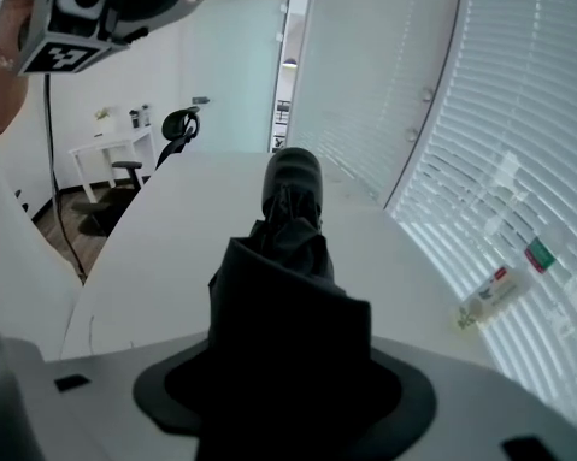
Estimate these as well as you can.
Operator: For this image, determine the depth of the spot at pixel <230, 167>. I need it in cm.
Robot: About 47.4 centimetres.
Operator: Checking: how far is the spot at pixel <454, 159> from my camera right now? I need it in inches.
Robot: Its depth is about 11.4 inches.
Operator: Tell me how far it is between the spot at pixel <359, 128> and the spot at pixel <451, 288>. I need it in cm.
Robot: Approximately 58.4 centimetres.
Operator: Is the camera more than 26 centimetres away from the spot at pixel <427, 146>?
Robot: Yes.
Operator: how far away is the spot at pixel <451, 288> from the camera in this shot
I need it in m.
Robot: The depth is 0.249 metres.
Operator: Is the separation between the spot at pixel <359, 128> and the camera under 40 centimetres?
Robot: No.
